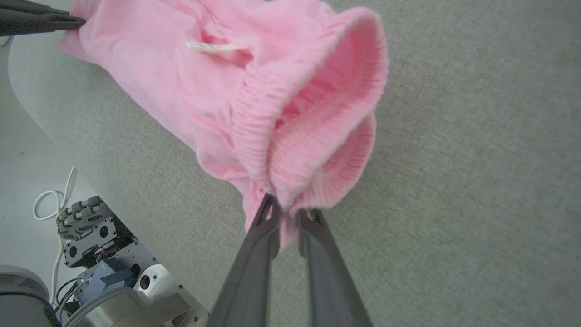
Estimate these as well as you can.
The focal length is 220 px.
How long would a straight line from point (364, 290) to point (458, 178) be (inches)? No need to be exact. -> It comes to 3 in.
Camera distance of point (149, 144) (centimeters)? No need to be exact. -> About 20 cm.
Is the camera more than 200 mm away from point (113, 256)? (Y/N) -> Y
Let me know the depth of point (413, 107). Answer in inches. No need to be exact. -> Somewhere near 5 in.
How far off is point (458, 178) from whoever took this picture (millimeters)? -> 127 mm, roughly.
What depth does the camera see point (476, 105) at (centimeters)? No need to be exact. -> Roughly 13 cm.
